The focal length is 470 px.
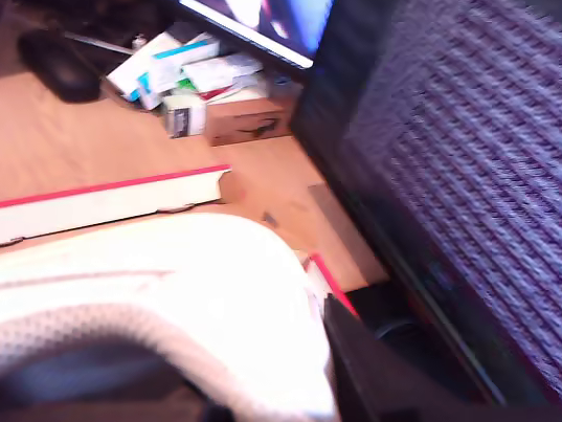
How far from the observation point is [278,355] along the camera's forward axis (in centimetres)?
8.3

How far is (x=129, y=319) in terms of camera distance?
8.4cm

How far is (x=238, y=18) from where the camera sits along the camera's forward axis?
0.650 metres

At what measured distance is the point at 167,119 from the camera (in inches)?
26.90

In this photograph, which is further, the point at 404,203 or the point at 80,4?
the point at 80,4

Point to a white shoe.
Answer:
(156,290)

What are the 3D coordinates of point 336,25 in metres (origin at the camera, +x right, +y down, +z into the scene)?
(0.055, -0.184, 0.469)

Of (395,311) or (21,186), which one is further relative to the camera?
(21,186)

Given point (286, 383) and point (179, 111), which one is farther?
point (179, 111)

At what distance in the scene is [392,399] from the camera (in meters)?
0.079

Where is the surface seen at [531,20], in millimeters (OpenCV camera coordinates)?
(157, -120, 295)

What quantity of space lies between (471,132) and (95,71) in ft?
1.922

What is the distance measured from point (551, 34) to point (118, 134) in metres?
0.567

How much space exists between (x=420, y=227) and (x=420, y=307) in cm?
7.1

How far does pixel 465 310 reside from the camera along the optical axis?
370 mm

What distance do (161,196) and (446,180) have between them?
0.332 meters

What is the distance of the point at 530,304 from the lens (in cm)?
32.0

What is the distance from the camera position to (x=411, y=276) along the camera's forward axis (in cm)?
42.0
